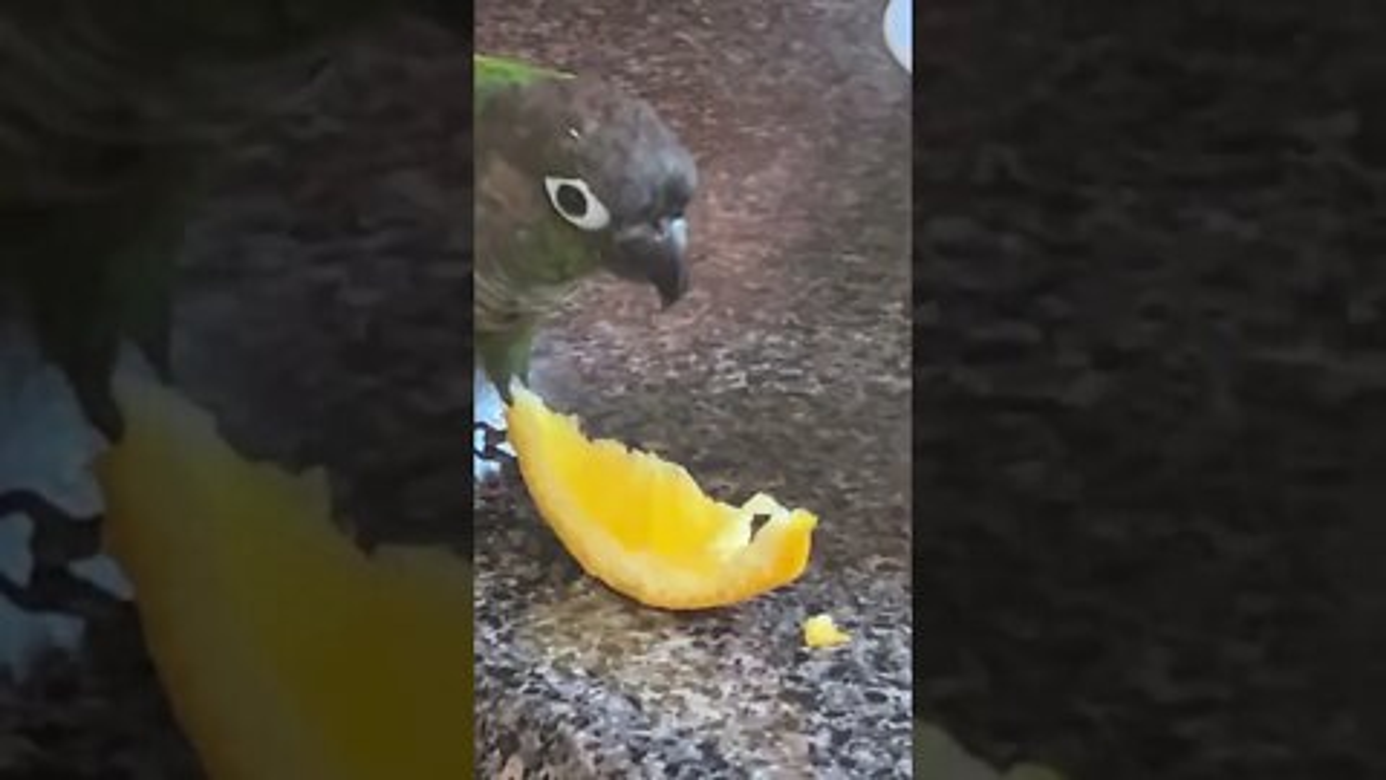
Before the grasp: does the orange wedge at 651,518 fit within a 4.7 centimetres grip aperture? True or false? True.
